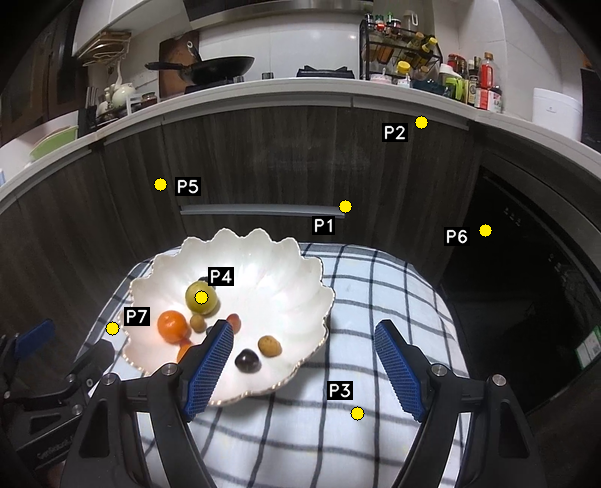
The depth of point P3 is 0.207 m.
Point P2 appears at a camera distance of 0.491 m.
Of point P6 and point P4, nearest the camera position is point P4.
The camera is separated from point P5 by 0.690 m.
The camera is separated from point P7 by 0.274 m.
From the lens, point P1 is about 0.689 m away.
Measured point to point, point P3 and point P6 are 0.587 m apart.
